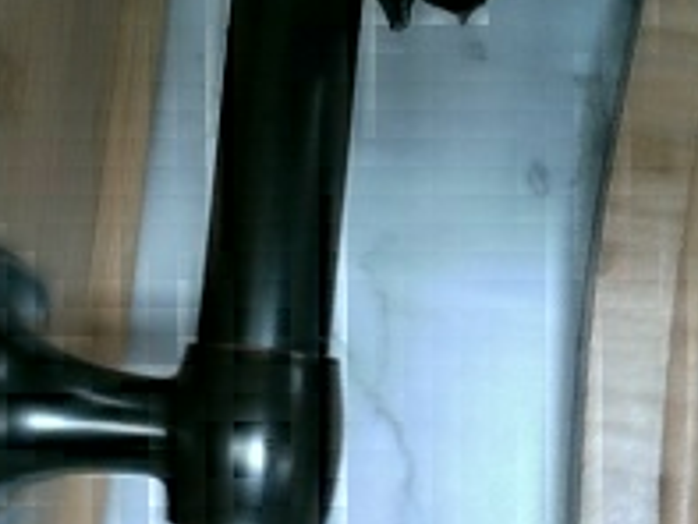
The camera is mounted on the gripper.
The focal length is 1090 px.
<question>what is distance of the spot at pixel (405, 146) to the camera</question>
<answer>9.1 inches</answer>
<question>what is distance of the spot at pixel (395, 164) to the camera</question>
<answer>9.2 inches</answer>
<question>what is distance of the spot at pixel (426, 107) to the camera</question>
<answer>9.2 inches</answer>
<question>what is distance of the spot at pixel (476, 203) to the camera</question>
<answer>9.0 inches</answer>
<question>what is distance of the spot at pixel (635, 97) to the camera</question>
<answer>8.9 inches</answer>
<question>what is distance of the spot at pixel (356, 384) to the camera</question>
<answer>9.0 inches</answer>
